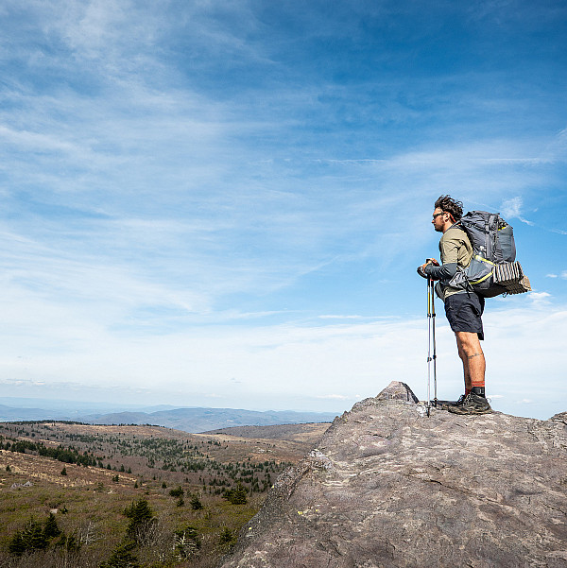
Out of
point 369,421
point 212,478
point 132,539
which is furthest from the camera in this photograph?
point 212,478

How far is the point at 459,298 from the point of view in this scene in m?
6.85

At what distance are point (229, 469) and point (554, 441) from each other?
222ft

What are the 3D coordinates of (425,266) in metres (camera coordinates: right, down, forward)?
(2.94, -0.35, 7.52)

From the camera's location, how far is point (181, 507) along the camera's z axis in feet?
88.8

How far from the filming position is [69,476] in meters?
40.6

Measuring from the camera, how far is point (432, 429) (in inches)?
227

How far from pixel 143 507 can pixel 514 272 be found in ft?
68.6

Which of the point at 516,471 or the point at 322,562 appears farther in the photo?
the point at 516,471

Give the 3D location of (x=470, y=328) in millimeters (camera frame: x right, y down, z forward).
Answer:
(3428, 816, 6688)

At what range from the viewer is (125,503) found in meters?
26.8

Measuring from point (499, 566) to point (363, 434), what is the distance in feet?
9.45

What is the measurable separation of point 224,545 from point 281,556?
48.2ft

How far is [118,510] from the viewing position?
24.1m

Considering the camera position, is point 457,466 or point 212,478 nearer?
point 457,466

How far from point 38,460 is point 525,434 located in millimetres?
59802

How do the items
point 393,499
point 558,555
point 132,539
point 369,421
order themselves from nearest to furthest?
point 558,555, point 393,499, point 369,421, point 132,539

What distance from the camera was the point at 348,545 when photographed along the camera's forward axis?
133 inches

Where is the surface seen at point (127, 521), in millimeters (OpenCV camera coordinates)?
(-9107, 13812, 21203)

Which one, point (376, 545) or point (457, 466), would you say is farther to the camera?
point (457, 466)

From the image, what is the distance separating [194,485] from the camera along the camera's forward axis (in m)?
43.6

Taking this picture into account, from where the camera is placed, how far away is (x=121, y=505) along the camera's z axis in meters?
26.0

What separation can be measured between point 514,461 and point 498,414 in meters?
1.74
